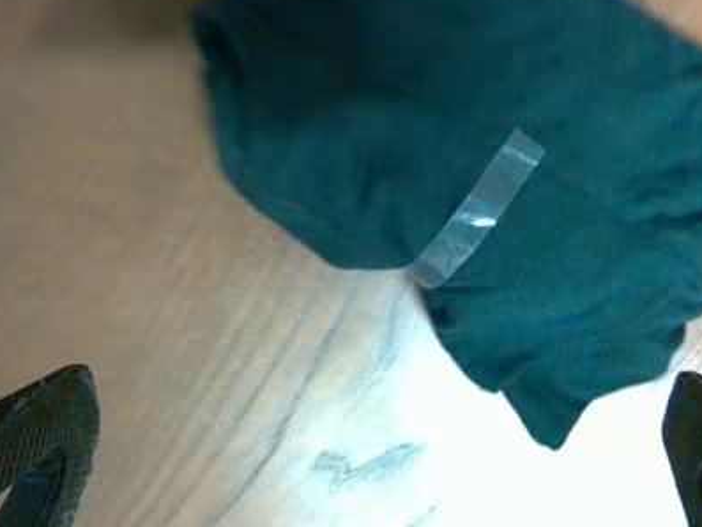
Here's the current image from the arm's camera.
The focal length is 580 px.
Query: tool tip to the green cloth near (x=407, y=38), in tool frame
Result: right: 8 millimetres, up: 43 millimetres and forward: 121 millimetres
